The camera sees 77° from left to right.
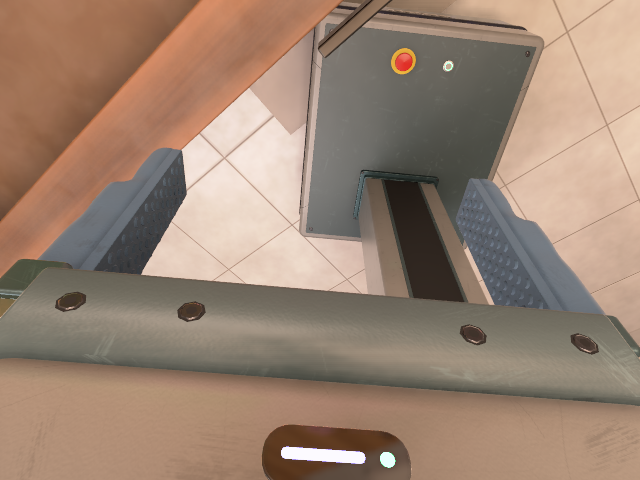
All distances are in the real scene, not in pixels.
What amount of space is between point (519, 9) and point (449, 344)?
1152 millimetres

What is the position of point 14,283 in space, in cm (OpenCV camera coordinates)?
(-6.4, 0.9, 8.5)

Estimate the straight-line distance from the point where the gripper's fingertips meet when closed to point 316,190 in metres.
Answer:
0.803

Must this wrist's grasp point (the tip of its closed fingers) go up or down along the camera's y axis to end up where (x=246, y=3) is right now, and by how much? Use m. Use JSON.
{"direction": "up", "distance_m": 0.133}

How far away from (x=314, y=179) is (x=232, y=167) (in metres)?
0.377

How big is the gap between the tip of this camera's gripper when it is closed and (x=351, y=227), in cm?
86.0

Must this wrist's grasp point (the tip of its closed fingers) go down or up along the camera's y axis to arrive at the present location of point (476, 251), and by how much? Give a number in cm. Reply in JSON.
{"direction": "down", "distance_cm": 2.6}

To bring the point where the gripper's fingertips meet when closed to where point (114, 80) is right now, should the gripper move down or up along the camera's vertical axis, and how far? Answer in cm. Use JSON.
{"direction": "up", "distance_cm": 12.8}

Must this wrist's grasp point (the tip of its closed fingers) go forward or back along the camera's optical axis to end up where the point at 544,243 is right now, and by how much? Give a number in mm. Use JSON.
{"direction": "back", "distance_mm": 38}

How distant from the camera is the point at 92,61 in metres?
0.371

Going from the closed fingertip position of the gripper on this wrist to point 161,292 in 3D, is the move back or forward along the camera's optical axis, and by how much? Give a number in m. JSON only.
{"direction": "back", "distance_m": 0.088}

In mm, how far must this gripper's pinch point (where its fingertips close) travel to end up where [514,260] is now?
75

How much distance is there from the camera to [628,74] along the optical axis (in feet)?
3.425

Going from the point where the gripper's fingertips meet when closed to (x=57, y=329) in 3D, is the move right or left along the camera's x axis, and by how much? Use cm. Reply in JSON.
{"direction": "left", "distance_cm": 4.4}

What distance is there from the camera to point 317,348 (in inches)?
2.65

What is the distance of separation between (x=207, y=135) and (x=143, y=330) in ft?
3.853

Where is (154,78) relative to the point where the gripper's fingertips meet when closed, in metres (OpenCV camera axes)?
(-0.122, -0.095, 0.131)

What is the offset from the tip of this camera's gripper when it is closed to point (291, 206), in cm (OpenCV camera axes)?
(-9.3, -8.5, 112.6)

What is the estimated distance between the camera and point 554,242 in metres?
1.348

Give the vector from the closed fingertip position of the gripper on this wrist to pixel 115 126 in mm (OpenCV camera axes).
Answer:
(-161, -67, 153)
